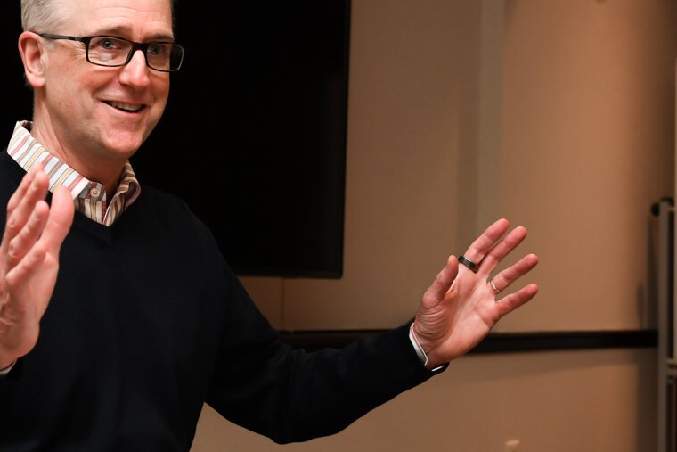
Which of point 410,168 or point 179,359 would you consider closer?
point 179,359

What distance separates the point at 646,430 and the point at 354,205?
73.5 inches

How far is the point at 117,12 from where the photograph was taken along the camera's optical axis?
179cm

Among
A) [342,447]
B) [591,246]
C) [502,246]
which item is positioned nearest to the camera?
[502,246]

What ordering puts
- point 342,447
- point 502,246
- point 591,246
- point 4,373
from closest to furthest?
point 4,373, point 502,246, point 342,447, point 591,246

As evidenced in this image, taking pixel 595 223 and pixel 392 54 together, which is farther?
pixel 595 223

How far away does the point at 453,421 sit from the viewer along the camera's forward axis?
169 inches

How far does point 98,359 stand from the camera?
167cm

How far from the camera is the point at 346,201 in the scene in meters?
3.83

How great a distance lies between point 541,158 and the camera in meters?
4.65

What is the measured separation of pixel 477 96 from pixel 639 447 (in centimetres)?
155

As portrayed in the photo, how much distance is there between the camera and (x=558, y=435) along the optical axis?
4755 mm

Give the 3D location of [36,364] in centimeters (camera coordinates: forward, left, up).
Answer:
(163, 35, -16)

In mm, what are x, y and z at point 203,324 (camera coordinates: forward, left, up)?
(1846, 176, -128)

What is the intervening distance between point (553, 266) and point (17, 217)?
3568 mm

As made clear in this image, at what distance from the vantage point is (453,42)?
4329mm

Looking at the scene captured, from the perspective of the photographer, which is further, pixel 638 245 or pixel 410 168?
pixel 638 245

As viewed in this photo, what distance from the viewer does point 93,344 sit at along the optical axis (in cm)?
167

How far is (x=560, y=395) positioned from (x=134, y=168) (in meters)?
2.27

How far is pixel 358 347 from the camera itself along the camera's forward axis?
1.82 metres

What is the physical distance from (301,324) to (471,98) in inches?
42.9

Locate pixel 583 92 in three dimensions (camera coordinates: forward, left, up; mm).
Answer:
(4856, -841, 460)

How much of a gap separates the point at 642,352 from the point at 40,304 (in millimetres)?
4155
